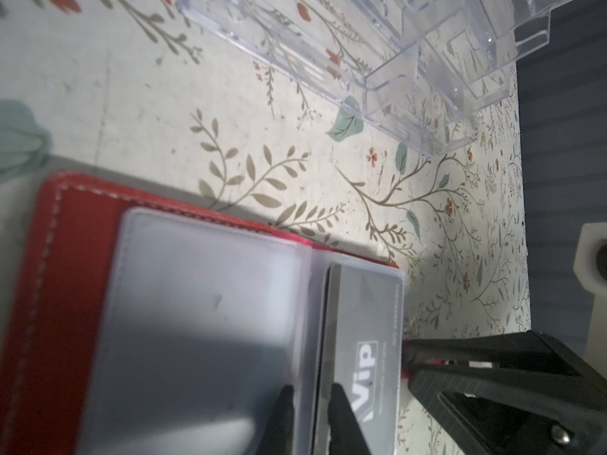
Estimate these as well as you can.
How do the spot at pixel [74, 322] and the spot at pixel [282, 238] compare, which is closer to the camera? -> spot at pixel [74, 322]
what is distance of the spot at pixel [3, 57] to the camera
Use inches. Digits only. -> 2.5
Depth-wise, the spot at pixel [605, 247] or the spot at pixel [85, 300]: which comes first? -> spot at pixel [85, 300]
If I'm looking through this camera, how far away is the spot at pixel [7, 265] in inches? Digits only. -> 2.4
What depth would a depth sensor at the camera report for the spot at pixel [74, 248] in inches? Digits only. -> 2.5
